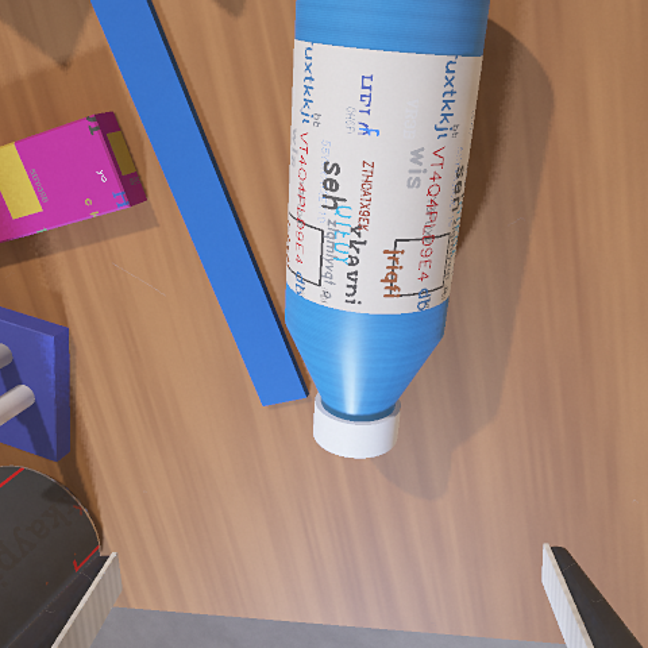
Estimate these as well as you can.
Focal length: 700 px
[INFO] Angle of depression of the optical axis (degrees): 60
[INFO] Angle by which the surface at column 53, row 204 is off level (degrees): 0
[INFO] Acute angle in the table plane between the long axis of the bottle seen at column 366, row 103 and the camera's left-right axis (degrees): 87
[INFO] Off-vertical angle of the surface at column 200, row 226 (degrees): 90
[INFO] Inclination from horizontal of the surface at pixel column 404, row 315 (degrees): 40
